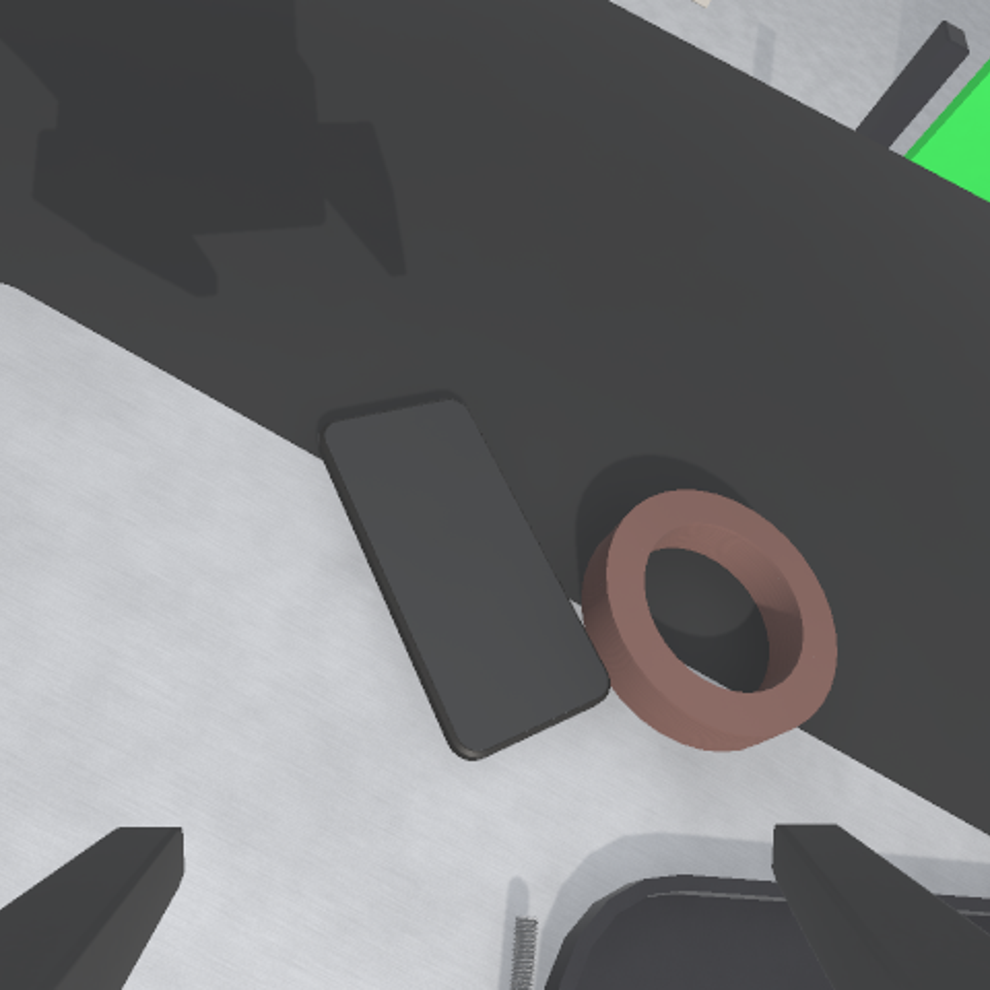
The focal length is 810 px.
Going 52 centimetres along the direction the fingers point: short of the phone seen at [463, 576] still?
no
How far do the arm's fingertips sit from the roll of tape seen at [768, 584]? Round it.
about 30 centimetres
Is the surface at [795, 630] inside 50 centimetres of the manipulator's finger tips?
yes
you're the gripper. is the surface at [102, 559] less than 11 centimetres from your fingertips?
no
